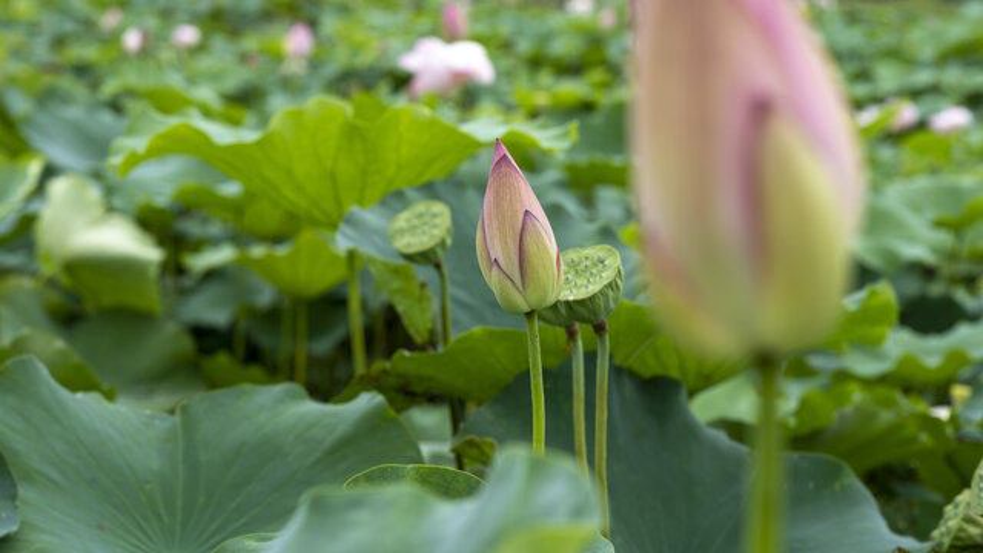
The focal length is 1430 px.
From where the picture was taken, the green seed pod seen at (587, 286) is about 105 centimetres away.
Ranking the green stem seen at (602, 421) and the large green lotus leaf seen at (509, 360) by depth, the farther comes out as the large green lotus leaf.
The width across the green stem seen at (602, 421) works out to 1 centimetre.
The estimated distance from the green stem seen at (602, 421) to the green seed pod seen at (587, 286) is 11 centimetres.
